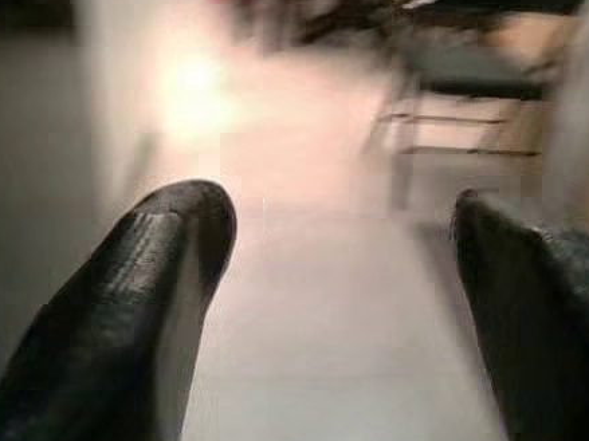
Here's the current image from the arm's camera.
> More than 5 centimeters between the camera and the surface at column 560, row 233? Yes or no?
yes
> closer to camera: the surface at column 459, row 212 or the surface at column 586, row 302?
Pretty sure it's the surface at column 586, row 302.
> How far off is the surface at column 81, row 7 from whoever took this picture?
I'd estimate 91.4 centimeters.
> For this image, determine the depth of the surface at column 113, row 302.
That's 6.2 centimeters.
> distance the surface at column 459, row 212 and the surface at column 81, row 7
About 97.7 centimeters apart.
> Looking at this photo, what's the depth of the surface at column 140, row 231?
Approximately 7.2 centimeters.
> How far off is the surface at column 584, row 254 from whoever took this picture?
Somewhere near 6.9 centimeters.
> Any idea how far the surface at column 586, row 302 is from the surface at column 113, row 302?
The distance is about 5.4 centimeters.
